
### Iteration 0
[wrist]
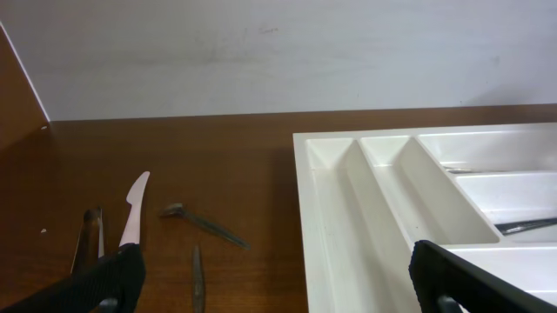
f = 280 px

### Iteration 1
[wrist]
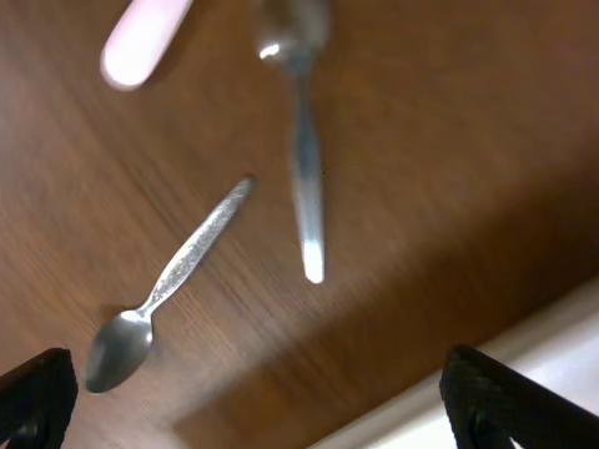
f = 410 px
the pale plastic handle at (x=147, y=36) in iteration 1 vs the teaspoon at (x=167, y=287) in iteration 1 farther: the teaspoon
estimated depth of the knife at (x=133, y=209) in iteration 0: 36.6cm
